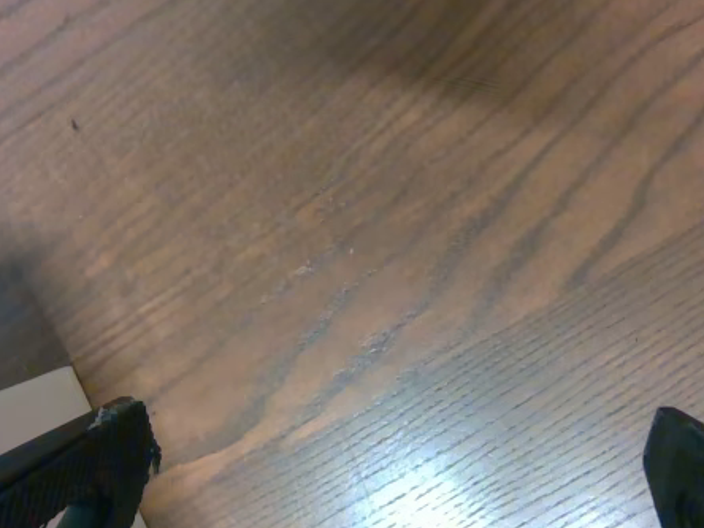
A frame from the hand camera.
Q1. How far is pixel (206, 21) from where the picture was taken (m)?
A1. 0.229 m.

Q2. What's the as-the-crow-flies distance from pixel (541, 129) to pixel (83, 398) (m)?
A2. 0.242 m.

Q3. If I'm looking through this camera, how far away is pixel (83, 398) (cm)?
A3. 25.6 cm.

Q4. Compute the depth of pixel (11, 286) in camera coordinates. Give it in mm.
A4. 262 mm.

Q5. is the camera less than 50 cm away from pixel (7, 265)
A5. Yes.

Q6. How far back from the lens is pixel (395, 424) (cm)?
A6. 22.4 cm.

